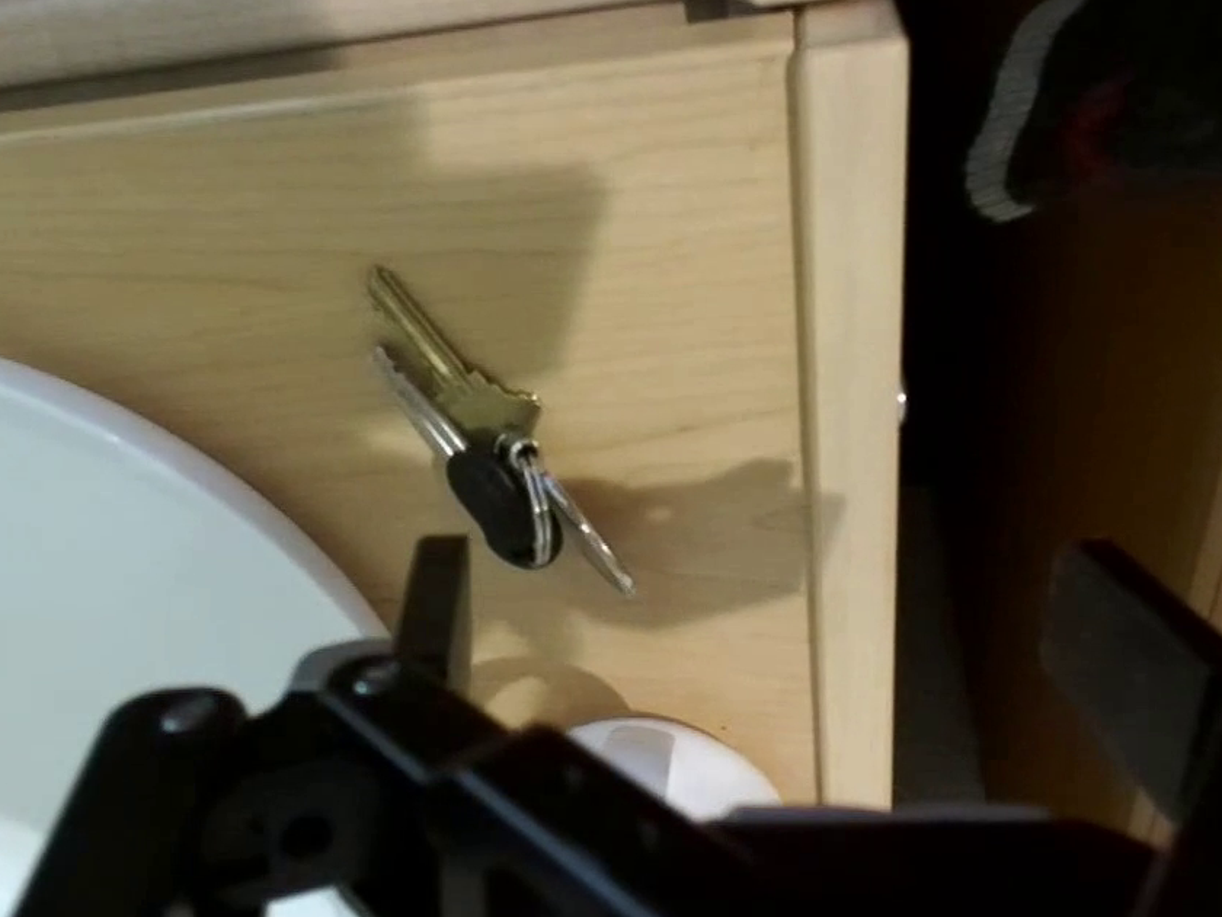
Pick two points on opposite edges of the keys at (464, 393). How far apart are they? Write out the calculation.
Physical size ≈ 7.4 cm
Endpoints: (393, 271), (558, 555)
Size in the image = √((558 − 393)² + (555 − 271)²) = 328 px
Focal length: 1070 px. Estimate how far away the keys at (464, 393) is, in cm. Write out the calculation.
Depth = focal length × physical size / size in the image = 1070 × 7.4 / 328 = 24.1 cm
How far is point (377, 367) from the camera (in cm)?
23.9
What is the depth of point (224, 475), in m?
0.262
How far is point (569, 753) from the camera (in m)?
0.096
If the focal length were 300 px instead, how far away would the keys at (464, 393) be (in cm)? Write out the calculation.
Depth = focal length × physical size / size in the image = 300 × 7.4 / 328 = 6.8 cm
